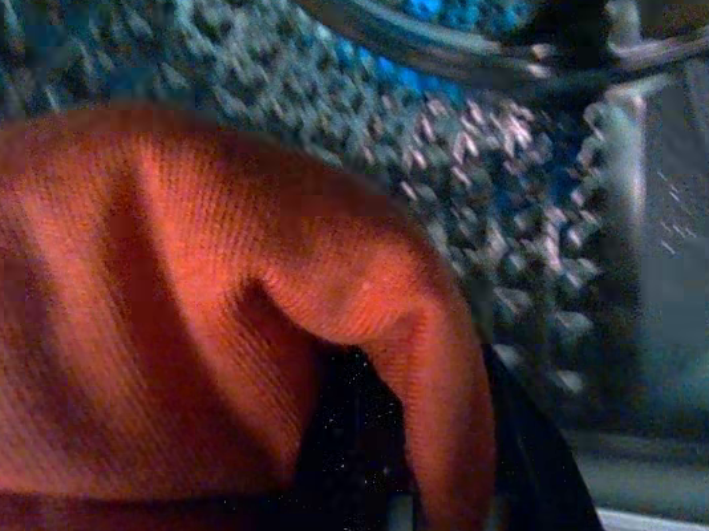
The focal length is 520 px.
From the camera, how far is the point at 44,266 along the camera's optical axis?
0.069m

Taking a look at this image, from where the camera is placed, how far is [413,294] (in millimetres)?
71

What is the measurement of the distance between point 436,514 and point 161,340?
0.148ft

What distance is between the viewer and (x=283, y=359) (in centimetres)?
7.6

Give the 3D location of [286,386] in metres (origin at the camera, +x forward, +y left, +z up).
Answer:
(0.076, 0.010, -0.018)

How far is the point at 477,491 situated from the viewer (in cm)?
7.1

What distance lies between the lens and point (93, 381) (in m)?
0.068

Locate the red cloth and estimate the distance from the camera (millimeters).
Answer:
(165, 348), 71 millimeters

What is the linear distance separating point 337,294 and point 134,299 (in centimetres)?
2.7

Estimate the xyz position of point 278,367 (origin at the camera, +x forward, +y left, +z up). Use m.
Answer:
(0.075, 0.011, -0.015)

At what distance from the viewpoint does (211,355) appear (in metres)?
0.073

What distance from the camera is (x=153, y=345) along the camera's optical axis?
7.1cm

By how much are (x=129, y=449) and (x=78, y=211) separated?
0.107 ft

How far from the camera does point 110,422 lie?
69 millimetres

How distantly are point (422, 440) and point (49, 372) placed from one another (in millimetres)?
50
